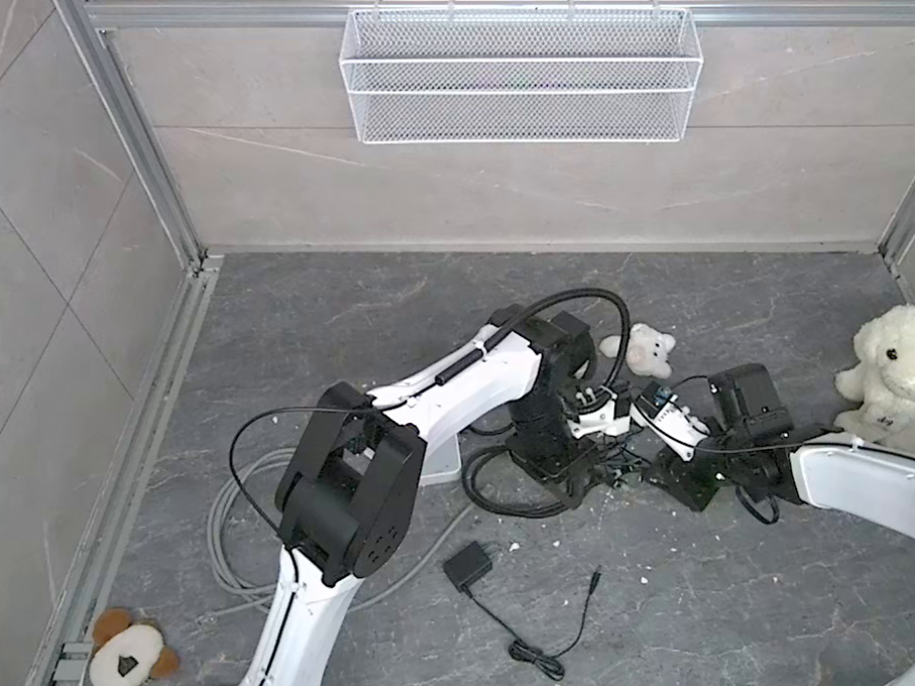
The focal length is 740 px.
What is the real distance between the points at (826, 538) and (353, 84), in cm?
81.3
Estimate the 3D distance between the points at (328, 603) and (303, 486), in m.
0.100
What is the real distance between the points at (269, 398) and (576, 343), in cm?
49.3
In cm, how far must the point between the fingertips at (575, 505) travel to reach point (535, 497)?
8.3
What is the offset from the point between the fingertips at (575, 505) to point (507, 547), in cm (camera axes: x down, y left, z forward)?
5.8, 8.1, 2.7
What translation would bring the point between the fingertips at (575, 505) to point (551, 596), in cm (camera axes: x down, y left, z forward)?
10.4, 3.0, -1.1
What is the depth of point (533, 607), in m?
0.863
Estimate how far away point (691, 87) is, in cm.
89.7
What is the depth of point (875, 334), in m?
0.906
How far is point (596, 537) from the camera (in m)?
0.917
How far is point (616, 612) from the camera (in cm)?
85.8
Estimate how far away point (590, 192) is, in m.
1.185
